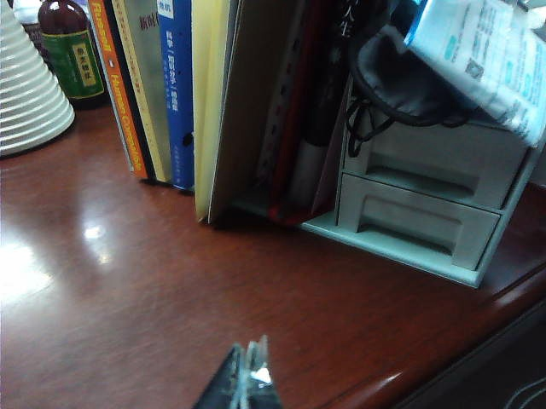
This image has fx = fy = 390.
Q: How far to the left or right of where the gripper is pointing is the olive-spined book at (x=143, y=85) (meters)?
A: 0.116 to the left
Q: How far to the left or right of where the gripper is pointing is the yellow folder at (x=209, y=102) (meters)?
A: 0.044 to the left
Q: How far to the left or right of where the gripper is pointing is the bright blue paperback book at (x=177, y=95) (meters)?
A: 0.081 to the left
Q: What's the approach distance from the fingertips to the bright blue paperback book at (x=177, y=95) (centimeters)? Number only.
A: 26.5
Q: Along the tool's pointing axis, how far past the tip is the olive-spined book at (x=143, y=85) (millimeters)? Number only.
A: 284
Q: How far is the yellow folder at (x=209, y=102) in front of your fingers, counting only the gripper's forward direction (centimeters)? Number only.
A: 21.1
